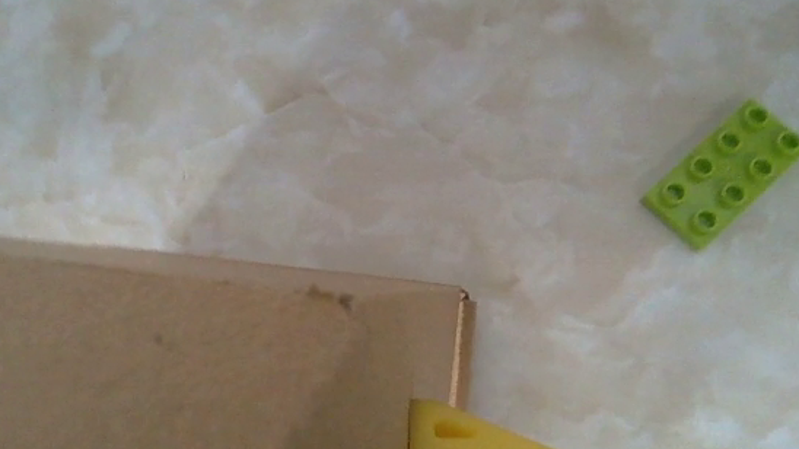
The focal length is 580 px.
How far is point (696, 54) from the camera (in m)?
0.26
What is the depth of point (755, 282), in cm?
23.1
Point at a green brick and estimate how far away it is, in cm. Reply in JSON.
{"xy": [753, 149], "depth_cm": 23.6}
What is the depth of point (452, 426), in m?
0.08
